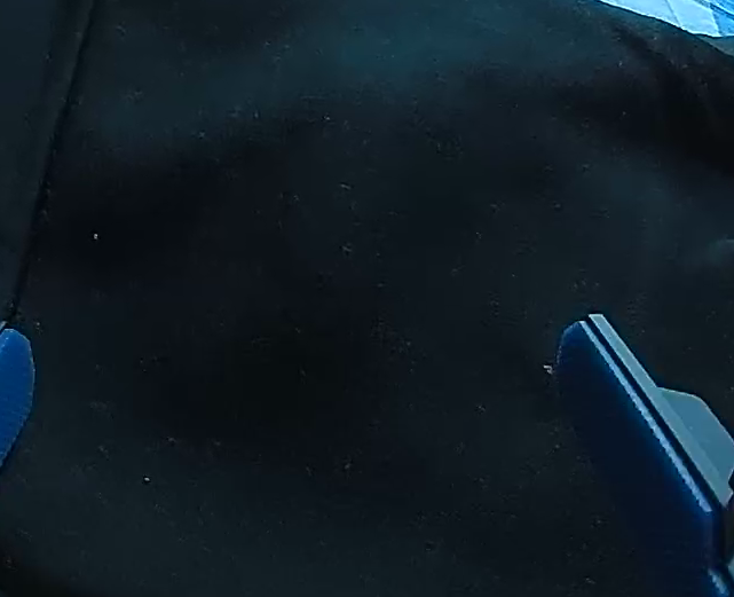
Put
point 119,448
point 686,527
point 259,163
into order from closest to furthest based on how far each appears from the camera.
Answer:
point 686,527 → point 119,448 → point 259,163

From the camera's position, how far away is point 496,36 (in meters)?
0.178

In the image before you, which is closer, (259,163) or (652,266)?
(259,163)

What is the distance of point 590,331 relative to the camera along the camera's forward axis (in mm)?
109

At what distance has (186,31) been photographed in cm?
15.4

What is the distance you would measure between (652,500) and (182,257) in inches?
3.82

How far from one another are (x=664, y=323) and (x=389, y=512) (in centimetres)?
8.9

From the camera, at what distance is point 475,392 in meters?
0.145

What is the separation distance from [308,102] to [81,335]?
0.232ft

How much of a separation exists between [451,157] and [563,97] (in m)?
0.044

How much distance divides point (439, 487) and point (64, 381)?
0.242ft

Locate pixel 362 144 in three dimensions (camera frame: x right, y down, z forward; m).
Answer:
(-0.001, -0.034, 0.154)

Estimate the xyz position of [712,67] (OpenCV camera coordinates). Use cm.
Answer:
(11.9, -7.1, 20.8)

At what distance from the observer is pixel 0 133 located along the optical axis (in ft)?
0.432

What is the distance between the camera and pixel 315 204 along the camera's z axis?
0.148 metres

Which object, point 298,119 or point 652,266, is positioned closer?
point 298,119

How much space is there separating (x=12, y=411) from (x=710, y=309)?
16.9cm

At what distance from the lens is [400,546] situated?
0.128m

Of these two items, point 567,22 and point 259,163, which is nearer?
point 259,163

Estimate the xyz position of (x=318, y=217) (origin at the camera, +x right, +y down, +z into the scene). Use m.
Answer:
(-0.010, -0.017, 0.147)

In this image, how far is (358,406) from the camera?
0.450ft

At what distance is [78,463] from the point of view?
0.387 ft

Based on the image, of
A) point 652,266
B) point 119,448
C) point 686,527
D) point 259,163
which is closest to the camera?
point 686,527
